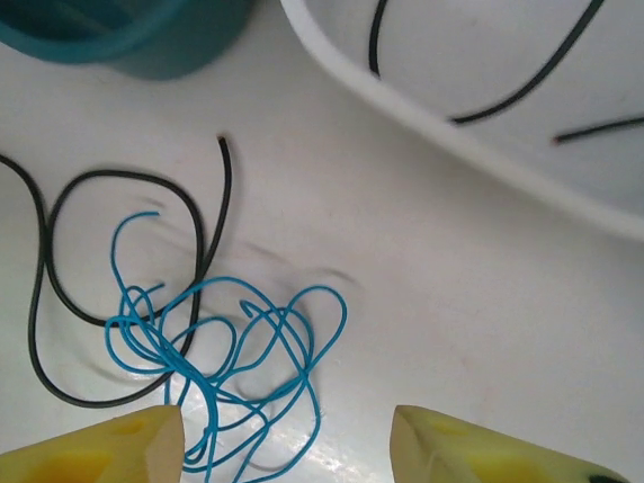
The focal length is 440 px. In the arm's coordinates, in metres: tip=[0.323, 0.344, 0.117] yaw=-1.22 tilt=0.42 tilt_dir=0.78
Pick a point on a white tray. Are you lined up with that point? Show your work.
White tray: pixel (453, 56)
Where the gripper would land: (329, 327)
Gap right in the picture ≈ 0.047 m
Gap up in the picture ≈ 0.107 m
Picture right, in the arm's axes = (cos(yaw), sin(yaw)) = (cos(-1.22), sin(-1.22)) = (0.344, -0.939)
Picture up, in the arm's axes = (-sin(yaw), cos(yaw)) = (0.939, 0.344)
Move = gap right · picture right + gap up · picture up = 0.047 · (0.344, -0.939) + 0.107 · (0.939, 0.344) = (0.117, -0.007) m
Goal = tip + move = (0.323, 0.344) + (0.117, -0.007) = (0.440, 0.337) m
Length of the move = √(0.117² + (-0.007)²) = 0.117 m
Lined up (within 0.02 m)? 0.117 ≥ 0.02, so no
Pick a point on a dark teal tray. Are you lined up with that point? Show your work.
Dark teal tray: pixel (146, 38)
Where the gripper would land: (329, 327)
Gap right in the picture ≈ -0.047 m
Gap up in the picture ≈ 0.097 m
Picture right, in the arm's axes = (cos(yaw), sin(yaw)) = (cos(-1.22), sin(-1.22)) = (0.344, -0.939)
Picture up, in the arm's axes = (-sin(yaw), cos(yaw)) = (0.939, 0.344)
Move = gap right · picture right + gap up · picture up = -0.047 · (0.344, -0.939) + 0.097 · (0.939, 0.344) = (0.075, 0.078) m
Goal = tip + move = (0.323, 0.344) + (0.075, 0.078) = (0.398, 0.422) m
Length of the move = √(0.075² + 0.078²) = 0.108 m
Lined up (within 0.02 m)? 0.108 ≥ 0.02, so no
